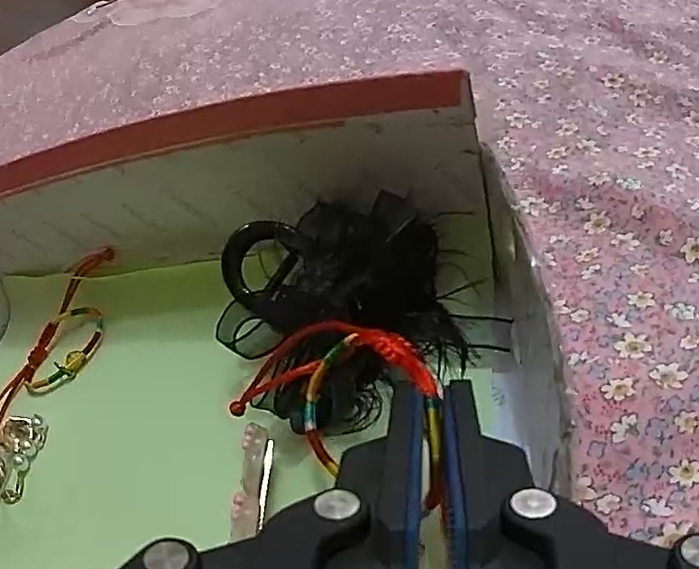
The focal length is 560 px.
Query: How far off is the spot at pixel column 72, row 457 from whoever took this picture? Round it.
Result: 20 centimetres
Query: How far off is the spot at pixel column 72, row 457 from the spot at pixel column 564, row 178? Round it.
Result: 24 centimetres
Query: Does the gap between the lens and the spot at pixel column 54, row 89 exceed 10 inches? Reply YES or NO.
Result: YES
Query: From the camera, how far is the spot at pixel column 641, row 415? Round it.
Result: 14 centimetres
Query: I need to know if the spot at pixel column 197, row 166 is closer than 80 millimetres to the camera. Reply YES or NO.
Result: NO
